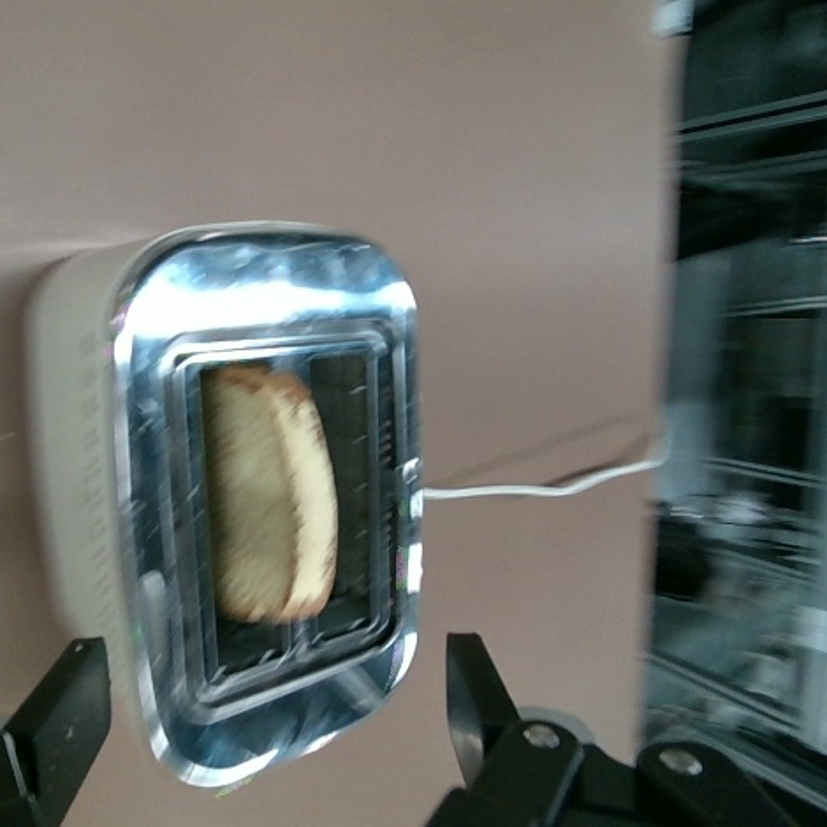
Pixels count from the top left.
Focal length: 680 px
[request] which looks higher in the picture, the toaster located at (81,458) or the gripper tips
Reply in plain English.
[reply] In the picture, the toaster located at (81,458) appears higher than the gripper tips.
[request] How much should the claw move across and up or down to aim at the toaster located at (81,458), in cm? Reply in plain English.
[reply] Needs 9.5 centimetres to the left and 2.1 centimetres up to point at the toaster located at (81,458).
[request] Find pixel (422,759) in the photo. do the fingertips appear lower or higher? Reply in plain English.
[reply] In the photo, the fingertips appear higher than pixel (422,759).
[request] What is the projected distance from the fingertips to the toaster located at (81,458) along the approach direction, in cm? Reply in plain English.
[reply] The toaster located at (81,458): 14.3 centimetres.
